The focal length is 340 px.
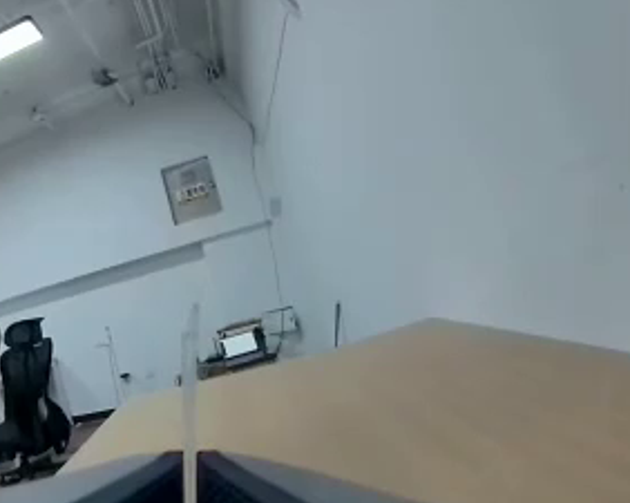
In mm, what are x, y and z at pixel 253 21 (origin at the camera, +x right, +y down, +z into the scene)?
(-259, -1312, 1761)

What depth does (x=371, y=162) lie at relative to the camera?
121.4cm

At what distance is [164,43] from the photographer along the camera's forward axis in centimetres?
228.5

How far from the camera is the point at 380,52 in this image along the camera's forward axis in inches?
36.70

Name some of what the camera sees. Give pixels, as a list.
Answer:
- card (188,401)

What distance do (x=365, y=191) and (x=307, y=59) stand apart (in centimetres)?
60.9

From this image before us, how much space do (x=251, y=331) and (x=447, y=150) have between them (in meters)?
2.02

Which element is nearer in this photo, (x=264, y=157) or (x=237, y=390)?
(x=237, y=390)

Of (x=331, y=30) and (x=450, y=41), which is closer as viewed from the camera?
(x=450, y=41)

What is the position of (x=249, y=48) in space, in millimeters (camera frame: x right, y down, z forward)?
(-345, -1330, 2056)

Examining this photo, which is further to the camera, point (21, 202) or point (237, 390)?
point (21, 202)

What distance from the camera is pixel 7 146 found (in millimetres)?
2312

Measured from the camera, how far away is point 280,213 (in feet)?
9.09

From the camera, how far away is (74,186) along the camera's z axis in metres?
2.48

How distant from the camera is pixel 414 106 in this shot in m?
0.90

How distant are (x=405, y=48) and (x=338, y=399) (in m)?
0.83

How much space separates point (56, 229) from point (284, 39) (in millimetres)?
2448

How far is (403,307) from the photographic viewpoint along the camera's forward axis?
50.57 inches
